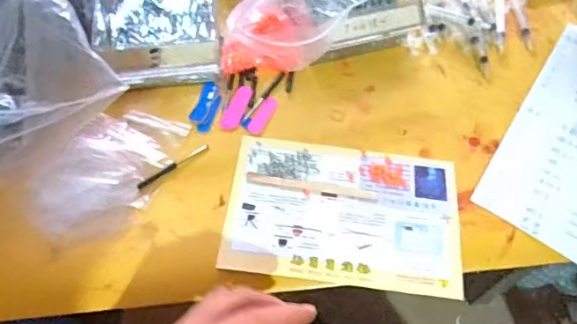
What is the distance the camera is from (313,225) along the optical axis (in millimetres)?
452

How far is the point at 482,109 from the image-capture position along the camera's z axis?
1.755 feet

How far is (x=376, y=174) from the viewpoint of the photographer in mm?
482

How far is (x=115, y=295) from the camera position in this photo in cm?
42.3

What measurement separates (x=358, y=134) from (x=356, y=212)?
0.289ft

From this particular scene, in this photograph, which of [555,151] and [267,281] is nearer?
[267,281]

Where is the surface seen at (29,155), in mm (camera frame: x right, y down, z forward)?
(-228, -6, 449)

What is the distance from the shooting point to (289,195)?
468mm

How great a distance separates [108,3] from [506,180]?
17.85 inches

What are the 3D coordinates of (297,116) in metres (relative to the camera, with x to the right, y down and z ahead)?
(0.009, -0.045, 0.512)

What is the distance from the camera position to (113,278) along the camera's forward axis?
1.406 feet

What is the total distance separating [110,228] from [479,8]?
18.65 inches

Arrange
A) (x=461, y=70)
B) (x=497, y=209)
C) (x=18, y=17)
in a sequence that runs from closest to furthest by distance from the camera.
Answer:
1. (x=18, y=17)
2. (x=497, y=209)
3. (x=461, y=70)

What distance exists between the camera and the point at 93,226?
44.4 cm

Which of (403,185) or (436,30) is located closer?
(403,185)

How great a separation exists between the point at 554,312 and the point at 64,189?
43.82 inches

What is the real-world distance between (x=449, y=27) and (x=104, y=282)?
455 millimetres

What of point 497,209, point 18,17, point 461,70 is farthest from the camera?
point 461,70

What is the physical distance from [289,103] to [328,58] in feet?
0.257

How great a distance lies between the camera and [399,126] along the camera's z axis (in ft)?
1.700

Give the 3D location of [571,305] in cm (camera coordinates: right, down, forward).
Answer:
(63.5, 32.3, 114.5)

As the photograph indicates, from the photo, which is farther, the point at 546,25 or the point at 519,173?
the point at 546,25

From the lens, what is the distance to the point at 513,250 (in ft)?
1.484
